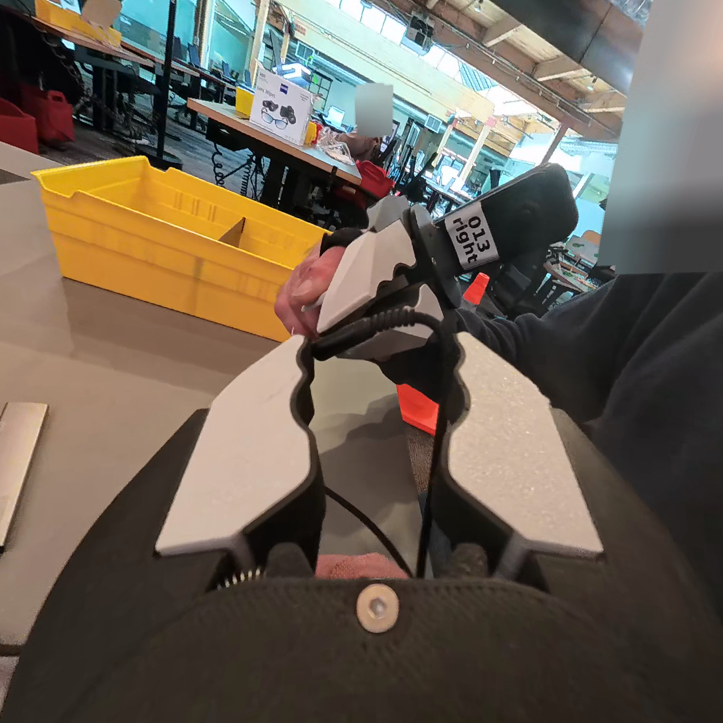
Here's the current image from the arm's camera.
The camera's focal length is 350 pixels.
The distance between the camera and the table at [99, 355] comes out to 32.5 cm.
Ranking the hub at [4, 468] and the yellow bin at [166, 238] by depth, the farther comes out as the yellow bin.
The 3D distance between the yellow bin at [166, 238] and the table at [99, 355] comes to 12.9 cm.
The real-world distance between the point at [348, 462] and the point at [437, 253] is approximately 20.4 cm.
Looking through the camera, the point at [98, 0] is about 257.6 cm away.
Looking through the camera, the point at [348, 462] is about 32.9 cm away.
